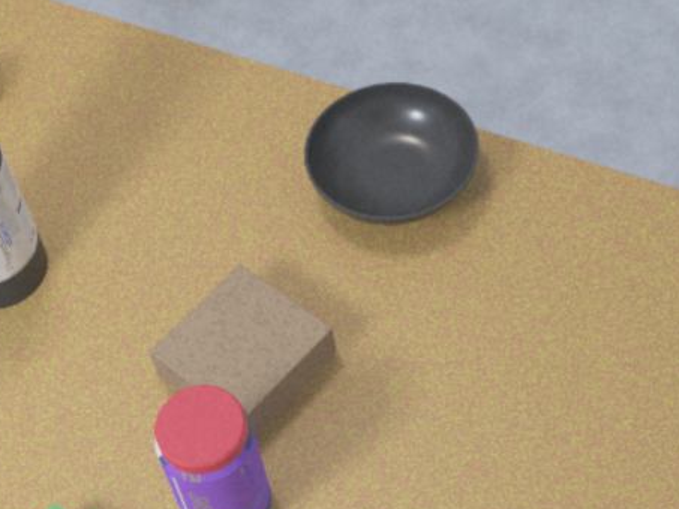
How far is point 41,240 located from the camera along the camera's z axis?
4.300 feet

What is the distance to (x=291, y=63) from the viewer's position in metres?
2.66

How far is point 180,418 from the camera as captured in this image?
1.07 meters

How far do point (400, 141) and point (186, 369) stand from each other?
0.32 metres

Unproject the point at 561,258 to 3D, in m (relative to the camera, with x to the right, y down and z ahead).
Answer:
(0.192, 0.003, 1.278)

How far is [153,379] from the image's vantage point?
49.00 inches

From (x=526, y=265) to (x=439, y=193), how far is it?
0.344 feet

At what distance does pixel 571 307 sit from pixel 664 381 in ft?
0.33

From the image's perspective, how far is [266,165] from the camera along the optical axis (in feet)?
4.48

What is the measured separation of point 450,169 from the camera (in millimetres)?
1331

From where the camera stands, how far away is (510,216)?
130.8 cm

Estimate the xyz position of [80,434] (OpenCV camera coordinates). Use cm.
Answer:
(-21.8, 15.2, 122.0)

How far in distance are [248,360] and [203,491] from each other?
157 mm

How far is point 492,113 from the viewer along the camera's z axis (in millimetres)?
2553

